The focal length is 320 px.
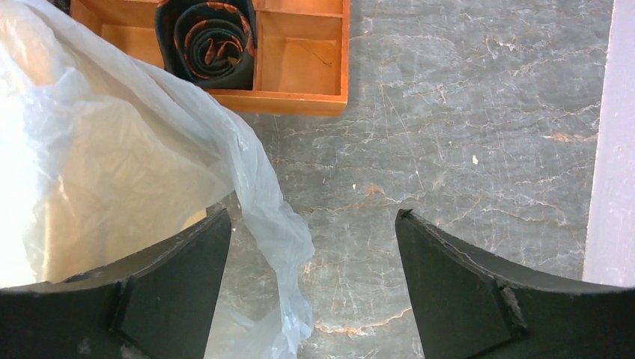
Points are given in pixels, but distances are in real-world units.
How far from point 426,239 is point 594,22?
18.89 inches

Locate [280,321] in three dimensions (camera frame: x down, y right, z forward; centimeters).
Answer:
(14.2, -3.6, 32.6)

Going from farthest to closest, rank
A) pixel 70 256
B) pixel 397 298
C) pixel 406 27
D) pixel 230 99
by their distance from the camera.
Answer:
pixel 406 27
pixel 397 298
pixel 230 99
pixel 70 256

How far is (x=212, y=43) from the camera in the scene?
1.032ft

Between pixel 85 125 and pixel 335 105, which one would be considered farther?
pixel 335 105

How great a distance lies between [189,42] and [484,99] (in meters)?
0.326

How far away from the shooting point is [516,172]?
37.0 centimetres

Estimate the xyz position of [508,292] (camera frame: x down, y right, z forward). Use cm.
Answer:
(2.2, 3.8, 6.4)

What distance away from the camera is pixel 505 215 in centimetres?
36.3

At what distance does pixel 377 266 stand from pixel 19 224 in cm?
30.4

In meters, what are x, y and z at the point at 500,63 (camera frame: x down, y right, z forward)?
(-0.140, 0.220, 0.383)

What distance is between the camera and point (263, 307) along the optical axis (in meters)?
0.327

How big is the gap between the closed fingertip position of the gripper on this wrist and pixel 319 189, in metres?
0.196

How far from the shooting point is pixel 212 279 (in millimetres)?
122

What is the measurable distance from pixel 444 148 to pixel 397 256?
0.133m

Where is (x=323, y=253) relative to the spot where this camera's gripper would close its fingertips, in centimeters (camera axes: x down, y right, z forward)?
(5.9, 1.0, 18.9)

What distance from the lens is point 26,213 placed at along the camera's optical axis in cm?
8.7

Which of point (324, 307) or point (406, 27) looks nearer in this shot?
point (324, 307)

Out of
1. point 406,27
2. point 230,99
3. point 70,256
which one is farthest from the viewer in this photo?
point 406,27

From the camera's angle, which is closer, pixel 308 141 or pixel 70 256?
pixel 70 256

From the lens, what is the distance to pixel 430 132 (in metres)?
0.365

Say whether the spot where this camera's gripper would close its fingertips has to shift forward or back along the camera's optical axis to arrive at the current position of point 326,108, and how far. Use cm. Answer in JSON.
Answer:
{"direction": "forward", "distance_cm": 17.6}

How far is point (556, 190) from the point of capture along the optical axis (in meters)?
0.373

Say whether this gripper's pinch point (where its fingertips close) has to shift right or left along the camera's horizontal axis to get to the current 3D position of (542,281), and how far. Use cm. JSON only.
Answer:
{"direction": "right", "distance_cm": 5.0}

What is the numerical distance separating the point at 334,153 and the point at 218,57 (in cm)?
15.1

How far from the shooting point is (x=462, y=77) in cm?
37.6

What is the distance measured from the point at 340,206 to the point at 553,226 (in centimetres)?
24.9
